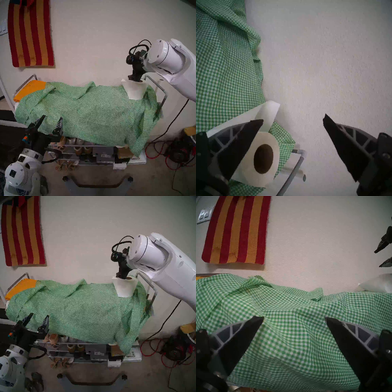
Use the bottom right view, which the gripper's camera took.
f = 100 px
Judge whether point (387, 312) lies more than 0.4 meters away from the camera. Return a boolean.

False

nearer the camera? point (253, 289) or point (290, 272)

point (253, 289)

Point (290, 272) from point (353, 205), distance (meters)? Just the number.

0.638

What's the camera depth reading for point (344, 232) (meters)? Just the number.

0.516

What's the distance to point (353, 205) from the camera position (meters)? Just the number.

0.497

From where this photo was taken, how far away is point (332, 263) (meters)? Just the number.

0.532

